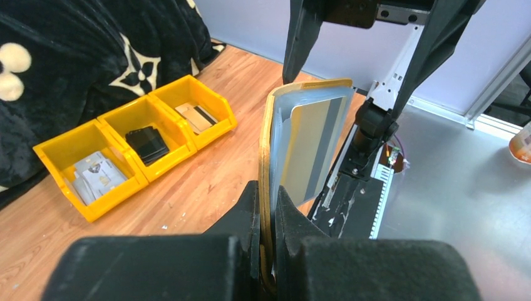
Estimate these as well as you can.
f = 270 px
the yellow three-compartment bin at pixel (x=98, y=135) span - 0.361 m
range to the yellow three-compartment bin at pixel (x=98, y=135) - 0.576 m
